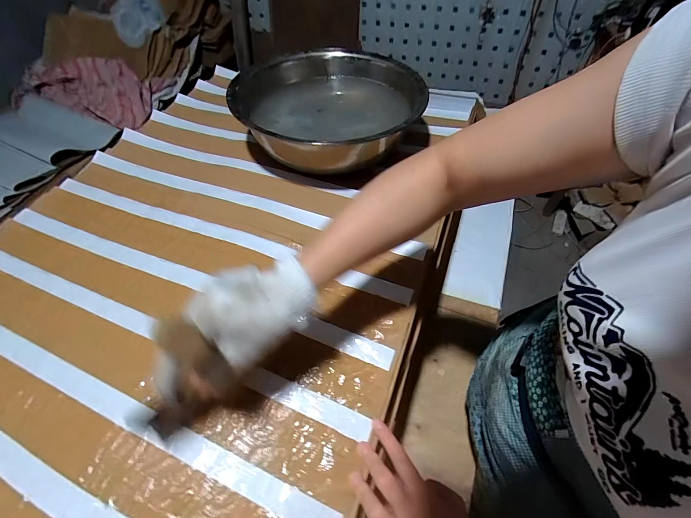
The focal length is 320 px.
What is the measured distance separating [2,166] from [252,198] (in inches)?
51.74

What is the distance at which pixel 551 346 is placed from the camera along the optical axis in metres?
0.322

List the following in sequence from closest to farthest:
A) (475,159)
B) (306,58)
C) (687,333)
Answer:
1. (687,333)
2. (475,159)
3. (306,58)

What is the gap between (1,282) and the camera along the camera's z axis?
47.8cm

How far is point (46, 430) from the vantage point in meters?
0.346

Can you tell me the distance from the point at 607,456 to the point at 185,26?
2152 mm

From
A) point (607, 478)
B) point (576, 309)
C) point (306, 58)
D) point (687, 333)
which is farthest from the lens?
point (306, 58)

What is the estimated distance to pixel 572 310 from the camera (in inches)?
9.38

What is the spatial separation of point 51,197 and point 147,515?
1.891ft

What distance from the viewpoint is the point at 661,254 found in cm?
18.6

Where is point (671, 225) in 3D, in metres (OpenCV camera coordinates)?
(0.189, -0.019, 0.185)

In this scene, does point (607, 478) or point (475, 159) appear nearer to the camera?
point (607, 478)

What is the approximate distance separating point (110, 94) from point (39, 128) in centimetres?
31.8

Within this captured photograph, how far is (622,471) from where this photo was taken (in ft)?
0.616

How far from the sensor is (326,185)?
58.2 cm

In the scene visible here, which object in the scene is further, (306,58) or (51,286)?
(306,58)

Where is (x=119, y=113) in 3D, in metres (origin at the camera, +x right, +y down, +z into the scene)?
(-1.019, -0.657, 1.438)

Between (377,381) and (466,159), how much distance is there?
269mm

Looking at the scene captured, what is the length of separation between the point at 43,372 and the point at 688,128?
630 mm

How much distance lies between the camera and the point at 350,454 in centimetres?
34.2

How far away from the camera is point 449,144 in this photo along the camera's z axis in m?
0.299

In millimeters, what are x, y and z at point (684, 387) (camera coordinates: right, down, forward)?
(174, 66, 164)

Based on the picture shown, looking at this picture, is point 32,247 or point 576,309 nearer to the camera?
point 576,309
